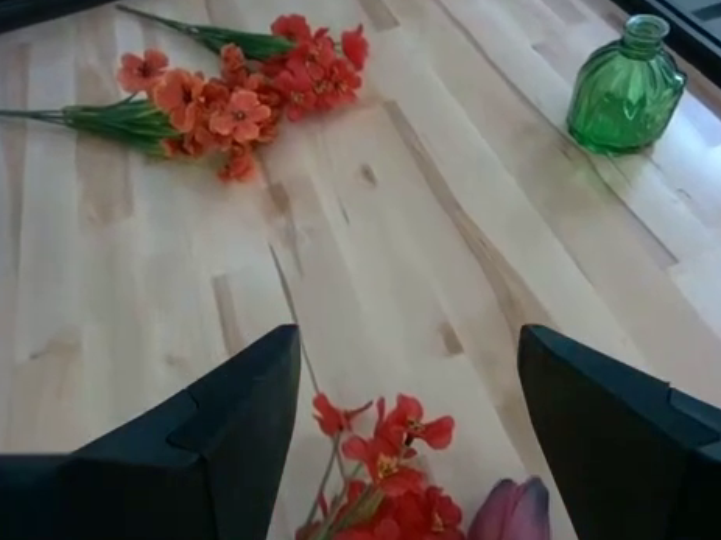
the point at (x=667, y=525) distance from lens (cm): 6.3
the point at (x=586, y=259) distance from lens (cm): 31.0
the point at (x=639, y=128) distance from lens (cm): 33.4
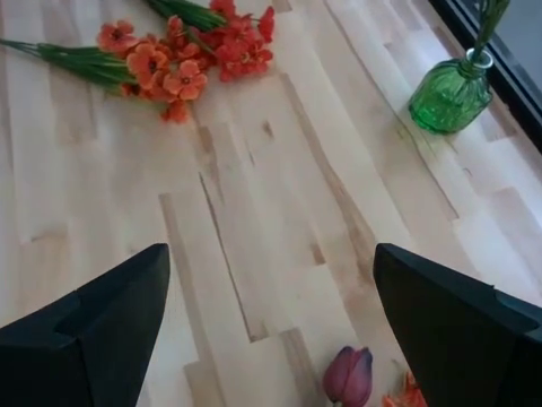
the point at (x=107, y=347) distance from lens (cm): 6.4
the point at (x=217, y=154) distance from lens (cm): 37.4
the point at (x=242, y=317) distance from lens (cm): 31.3
